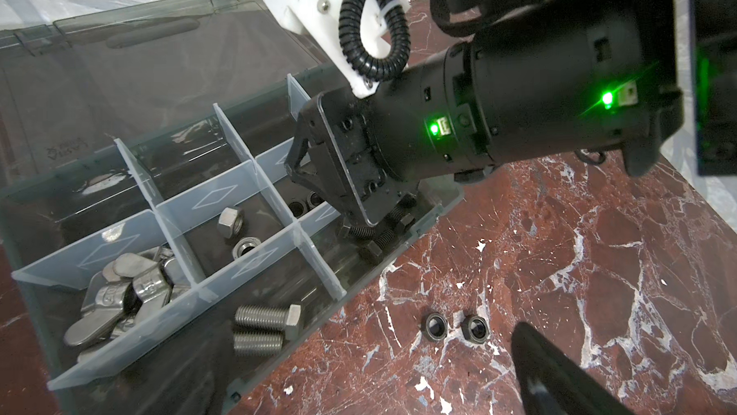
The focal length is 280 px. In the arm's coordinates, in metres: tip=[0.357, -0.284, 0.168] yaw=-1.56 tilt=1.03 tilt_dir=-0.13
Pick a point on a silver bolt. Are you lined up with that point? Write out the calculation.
Silver bolt: pixel (252, 343)
Going straight down, the gripper lands at: (331, 354)
Offset right in the picture ≈ -0.060 m
Offset up in the picture ≈ 0.007 m
Picture right, in the arm's axes = (cos(yaw), sin(yaw)) = (cos(-1.56), sin(-1.56)) = (0.011, -1.000)
Picture up, in the arm's axes = (-sin(yaw), cos(yaw)) = (1.000, 0.011)
Move = offset right × picture right + offset up × picture up = -0.060 × (0.011, -1.000) + 0.007 × (1.000, 0.011) = (0.006, 0.060) m
Target = tip + move = (0.357, -0.284) + (0.006, 0.060) = (0.363, -0.224) m
Length of the move = √(0.006² + 0.060²) = 0.060 m
Lined up (within 0.02 m)? 0.060 ≥ 0.02, so no
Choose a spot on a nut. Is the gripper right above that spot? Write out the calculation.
Nut: pixel (231, 218)
Going straight down, the gripper lands at: (331, 354)
Offset right in the picture ≈ -0.092 m
Offset up in the picture ≈ 0.091 m
Picture right, in the arm's axes = (cos(yaw), sin(yaw)) = (cos(-1.56), sin(-1.56)) = (0.011, -1.000)
Picture up, in the arm's axes = (-sin(yaw), cos(yaw)) = (1.000, 0.011)
Move = offset right × picture right + offset up × picture up = -0.092 × (0.011, -1.000) + 0.091 × (1.000, 0.011) = (0.090, 0.093) m
Target = tip + move = (0.357, -0.284) + (0.090, 0.093) = (0.447, -0.191) m
Length of the move = √(0.090² + 0.093²) = 0.129 m
Lined up (within 0.02 m)? 0.129 ≥ 0.02, so no
